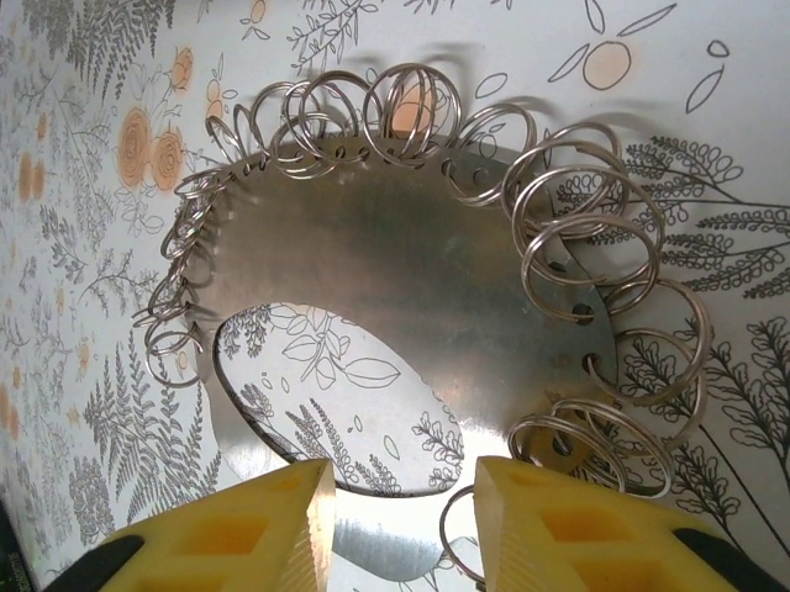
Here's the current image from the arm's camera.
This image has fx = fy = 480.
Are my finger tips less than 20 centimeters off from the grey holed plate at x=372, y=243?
Yes.
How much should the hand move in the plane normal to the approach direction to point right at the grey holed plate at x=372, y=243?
Left: 0.8 centimeters; up: 2.9 centimeters.
